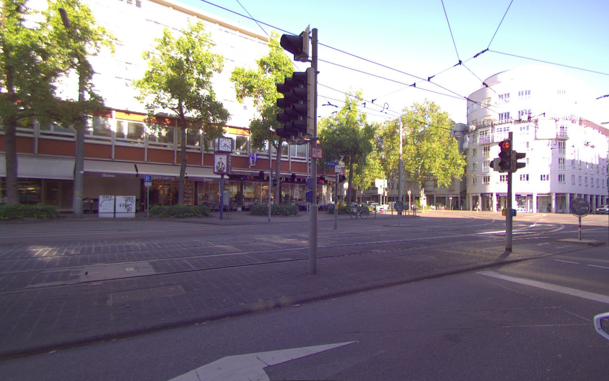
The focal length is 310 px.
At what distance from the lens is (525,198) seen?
57.6m

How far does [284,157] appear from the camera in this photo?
32466 millimetres

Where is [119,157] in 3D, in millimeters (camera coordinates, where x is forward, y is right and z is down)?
(24693, -14852, -2695)

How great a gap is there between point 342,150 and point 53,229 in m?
24.4

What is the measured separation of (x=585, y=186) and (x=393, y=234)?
70.5 m

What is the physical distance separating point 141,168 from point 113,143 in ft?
11.1

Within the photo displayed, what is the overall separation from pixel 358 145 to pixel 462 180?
5222 cm

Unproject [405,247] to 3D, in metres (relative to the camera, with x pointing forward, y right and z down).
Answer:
(8.79, 2.77, 1.47)

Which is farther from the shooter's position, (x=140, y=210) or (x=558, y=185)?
(x=558, y=185)

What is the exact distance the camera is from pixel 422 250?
8.20 m

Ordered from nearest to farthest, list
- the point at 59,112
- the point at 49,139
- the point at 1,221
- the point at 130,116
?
the point at 1,221 → the point at 59,112 → the point at 49,139 → the point at 130,116

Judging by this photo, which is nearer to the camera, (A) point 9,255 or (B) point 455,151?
(A) point 9,255

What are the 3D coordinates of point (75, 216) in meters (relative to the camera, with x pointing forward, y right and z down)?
(18.43, -13.67, 1.33)

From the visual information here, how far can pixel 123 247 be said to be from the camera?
7679 millimetres

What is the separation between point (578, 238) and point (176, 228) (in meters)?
15.6

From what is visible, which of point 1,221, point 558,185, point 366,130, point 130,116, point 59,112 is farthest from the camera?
point 558,185

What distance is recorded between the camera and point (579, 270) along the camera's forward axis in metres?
6.67

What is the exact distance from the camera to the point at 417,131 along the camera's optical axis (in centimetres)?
7125

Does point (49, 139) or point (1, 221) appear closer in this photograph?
point (1, 221)

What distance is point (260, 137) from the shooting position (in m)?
26.1

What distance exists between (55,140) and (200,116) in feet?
33.2

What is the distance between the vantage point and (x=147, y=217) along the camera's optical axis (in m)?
19.8

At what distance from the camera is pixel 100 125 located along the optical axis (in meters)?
28.6
